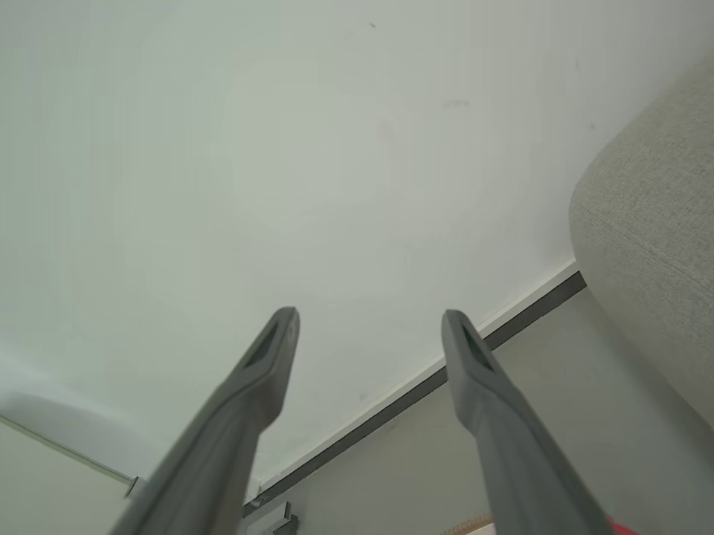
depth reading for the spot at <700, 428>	40.6 centimetres.
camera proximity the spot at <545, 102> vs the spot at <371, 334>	The spot at <545, 102>.
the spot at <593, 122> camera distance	56.2 centimetres.
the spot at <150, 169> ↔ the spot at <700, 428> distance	88.0 centimetres.
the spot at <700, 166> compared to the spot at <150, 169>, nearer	The spot at <700, 166>.
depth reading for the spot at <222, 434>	6.9 centimetres.
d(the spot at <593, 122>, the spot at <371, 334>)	54.3 centimetres.
